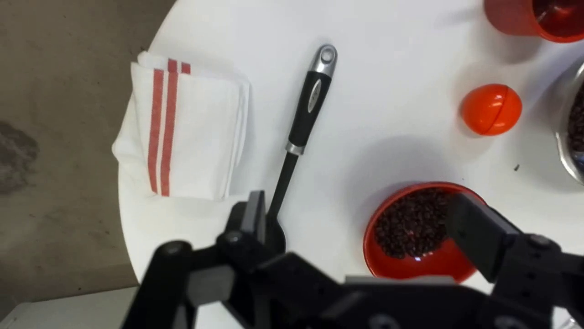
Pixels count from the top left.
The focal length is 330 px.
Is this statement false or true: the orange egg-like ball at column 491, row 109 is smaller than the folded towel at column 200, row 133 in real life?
True.

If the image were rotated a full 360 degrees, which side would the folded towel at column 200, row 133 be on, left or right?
Left.

